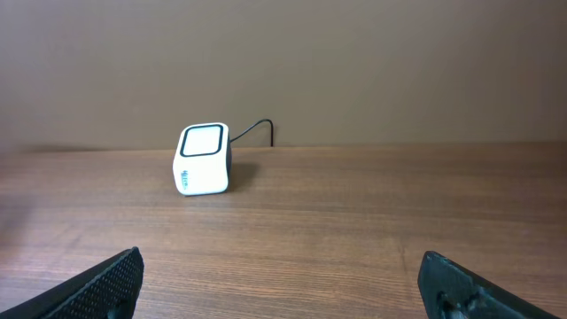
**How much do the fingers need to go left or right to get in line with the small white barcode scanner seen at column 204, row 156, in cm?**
My estimate is 13.0cm left.

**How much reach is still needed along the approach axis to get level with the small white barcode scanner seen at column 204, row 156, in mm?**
The small white barcode scanner seen at column 204, row 156 is 363mm ahead.

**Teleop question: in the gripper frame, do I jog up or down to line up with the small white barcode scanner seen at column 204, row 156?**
To aim directly at the small white barcode scanner seen at column 204, row 156, the end effector must shift, in its own frame, down.

